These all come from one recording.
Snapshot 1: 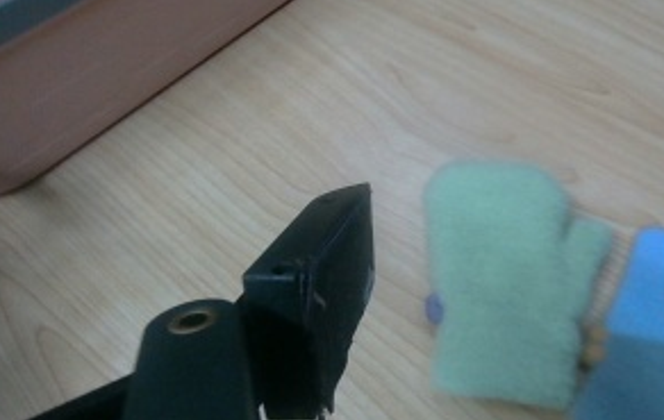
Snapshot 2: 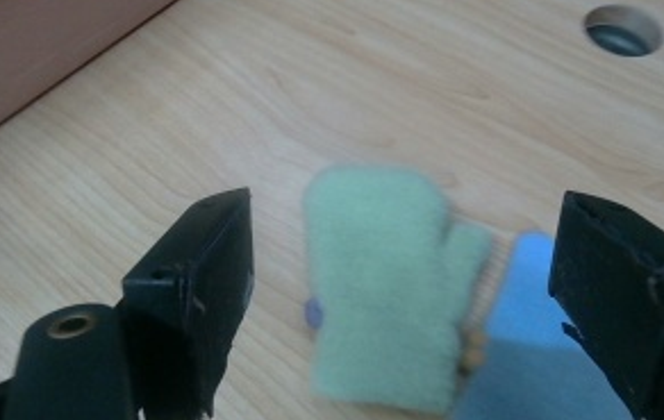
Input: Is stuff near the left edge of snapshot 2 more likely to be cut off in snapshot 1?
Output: no
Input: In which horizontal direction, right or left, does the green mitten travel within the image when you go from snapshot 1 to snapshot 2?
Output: left
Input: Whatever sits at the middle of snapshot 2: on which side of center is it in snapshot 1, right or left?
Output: right
